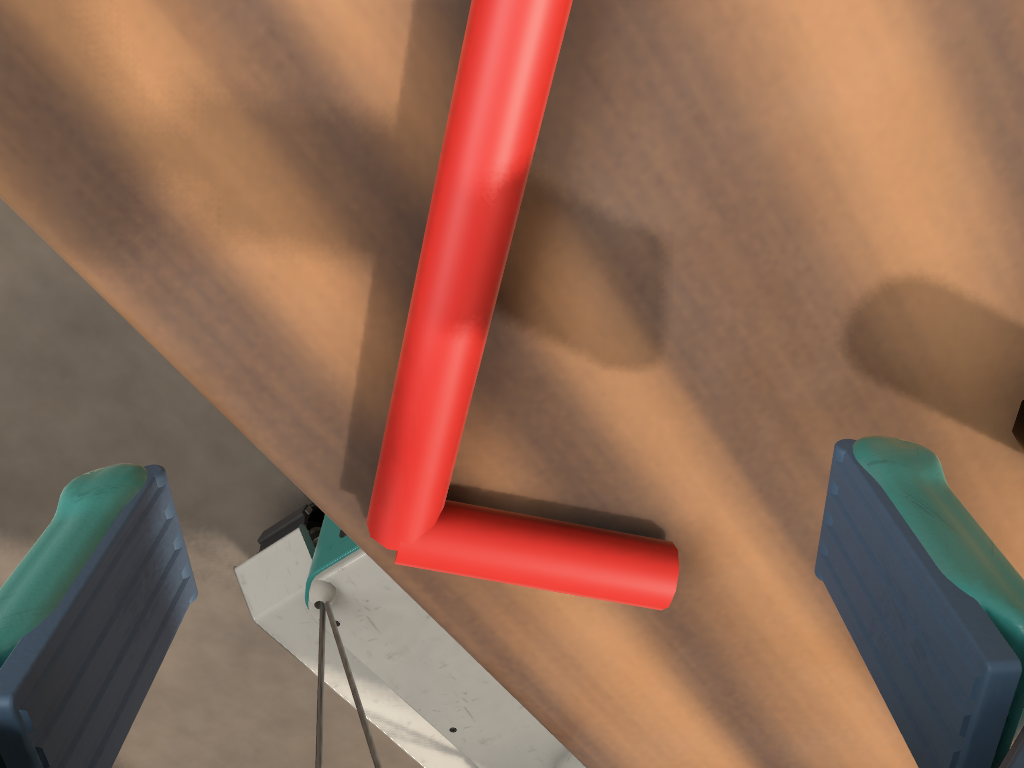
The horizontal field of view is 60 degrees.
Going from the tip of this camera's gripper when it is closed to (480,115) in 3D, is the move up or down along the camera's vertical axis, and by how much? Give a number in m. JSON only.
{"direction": "up", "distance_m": 0.059}

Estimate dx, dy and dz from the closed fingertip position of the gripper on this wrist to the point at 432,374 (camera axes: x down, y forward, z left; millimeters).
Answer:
(-22, 15, 12)

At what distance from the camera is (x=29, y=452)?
109.5 cm

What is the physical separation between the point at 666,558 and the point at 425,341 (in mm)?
68

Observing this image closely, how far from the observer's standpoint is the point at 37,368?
1039mm

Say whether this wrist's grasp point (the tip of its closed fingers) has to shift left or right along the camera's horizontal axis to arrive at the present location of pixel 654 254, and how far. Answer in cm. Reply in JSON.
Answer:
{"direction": "right", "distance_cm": 2.6}

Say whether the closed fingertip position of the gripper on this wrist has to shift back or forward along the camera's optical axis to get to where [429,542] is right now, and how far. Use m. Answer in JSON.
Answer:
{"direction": "forward", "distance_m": 0.035}

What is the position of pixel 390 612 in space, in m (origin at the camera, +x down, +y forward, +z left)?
(0.241, 0.939, 0.128)

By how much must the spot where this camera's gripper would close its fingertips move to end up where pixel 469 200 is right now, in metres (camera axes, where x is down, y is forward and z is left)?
(-0.048, 0.000, 0.005)

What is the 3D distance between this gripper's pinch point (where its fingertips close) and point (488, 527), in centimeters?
3.8

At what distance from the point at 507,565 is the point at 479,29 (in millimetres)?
97

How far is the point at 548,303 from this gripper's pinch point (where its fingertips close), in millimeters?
43

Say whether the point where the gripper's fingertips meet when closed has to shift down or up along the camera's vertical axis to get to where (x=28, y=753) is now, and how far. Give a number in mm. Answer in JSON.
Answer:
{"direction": "down", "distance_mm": 19}

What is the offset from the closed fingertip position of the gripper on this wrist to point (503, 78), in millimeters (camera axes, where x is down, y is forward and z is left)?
(-63, -9, 0)

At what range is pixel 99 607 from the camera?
0.354 ft

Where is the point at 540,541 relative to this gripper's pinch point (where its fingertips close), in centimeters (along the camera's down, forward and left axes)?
(1.1, 3.8, -0.7)

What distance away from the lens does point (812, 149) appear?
5.80 inches

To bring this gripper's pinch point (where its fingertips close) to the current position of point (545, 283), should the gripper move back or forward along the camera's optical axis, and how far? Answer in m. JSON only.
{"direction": "forward", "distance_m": 0.023}

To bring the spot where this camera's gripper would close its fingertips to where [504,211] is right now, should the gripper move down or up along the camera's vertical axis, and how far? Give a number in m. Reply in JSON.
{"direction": "up", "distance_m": 0.047}
